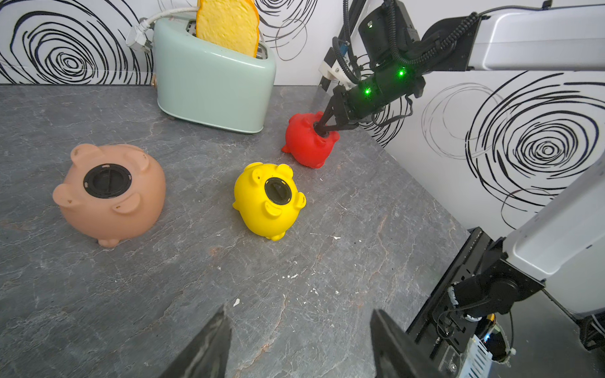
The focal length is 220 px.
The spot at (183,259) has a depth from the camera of 319 mm.
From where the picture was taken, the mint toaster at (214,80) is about 425 mm away.
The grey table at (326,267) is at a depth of 397 mm.
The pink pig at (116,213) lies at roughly 244 mm from the camera.
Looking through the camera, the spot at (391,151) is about 807 mm away.
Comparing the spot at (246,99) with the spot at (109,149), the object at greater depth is the spot at (246,99).
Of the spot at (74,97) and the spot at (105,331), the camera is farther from the spot at (74,97).
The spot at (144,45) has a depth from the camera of 401 mm.
